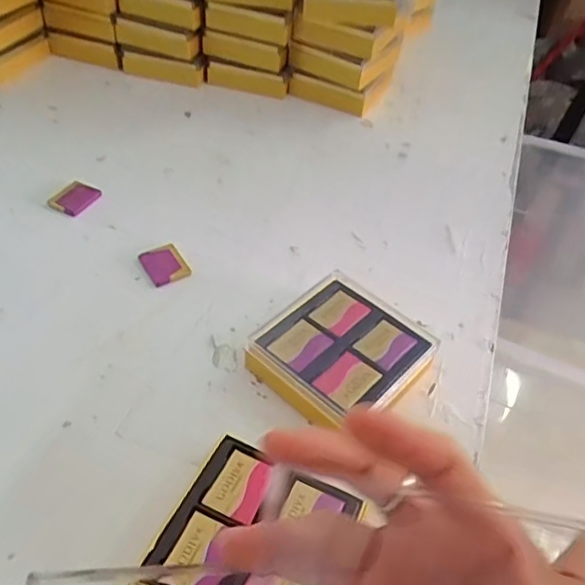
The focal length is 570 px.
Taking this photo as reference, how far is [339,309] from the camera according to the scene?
1.408ft

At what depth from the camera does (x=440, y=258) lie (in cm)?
52.4

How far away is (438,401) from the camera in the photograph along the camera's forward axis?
41.2 cm

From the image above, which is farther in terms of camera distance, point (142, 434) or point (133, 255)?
point (133, 255)

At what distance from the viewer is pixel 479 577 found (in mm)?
204

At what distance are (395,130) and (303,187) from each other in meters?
0.16

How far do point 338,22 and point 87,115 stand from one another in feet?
0.98

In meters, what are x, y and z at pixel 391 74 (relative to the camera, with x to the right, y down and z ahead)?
(0.121, -0.265, 0.694)

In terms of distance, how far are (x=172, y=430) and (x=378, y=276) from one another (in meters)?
0.21

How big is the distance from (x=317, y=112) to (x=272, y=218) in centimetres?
22.0

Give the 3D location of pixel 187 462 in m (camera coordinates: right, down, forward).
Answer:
(-0.067, 0.109, 0.365)

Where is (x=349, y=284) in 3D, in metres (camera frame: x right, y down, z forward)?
(0.045, -0.007, 0.446)

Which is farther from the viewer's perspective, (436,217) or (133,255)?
(436,217)

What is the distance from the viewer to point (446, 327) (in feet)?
1.51

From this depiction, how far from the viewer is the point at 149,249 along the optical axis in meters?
0.50

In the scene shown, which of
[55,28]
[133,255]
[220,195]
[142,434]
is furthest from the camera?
[55,28]

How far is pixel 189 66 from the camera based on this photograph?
0.70 metres

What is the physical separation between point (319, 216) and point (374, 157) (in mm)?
130

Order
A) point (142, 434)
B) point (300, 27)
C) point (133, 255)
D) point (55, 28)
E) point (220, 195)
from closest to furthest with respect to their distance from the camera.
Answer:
point (142, 434), point (133, 255), point (220, 195), point (300, 27), point (55, 28)

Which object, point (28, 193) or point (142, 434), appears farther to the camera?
point (28, 193)

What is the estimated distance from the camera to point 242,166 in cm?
58.5

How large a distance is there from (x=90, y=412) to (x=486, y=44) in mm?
743

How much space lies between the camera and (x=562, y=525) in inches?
30.85
